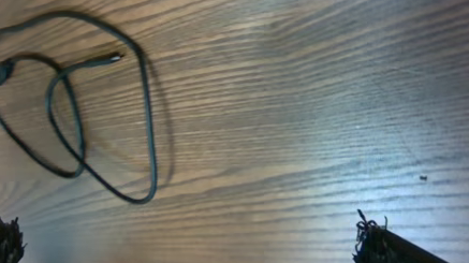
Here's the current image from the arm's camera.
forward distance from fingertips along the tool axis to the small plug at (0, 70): 0.239m
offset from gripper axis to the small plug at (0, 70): Left 0.181m, then down 0.025m
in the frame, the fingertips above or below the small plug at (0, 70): Below
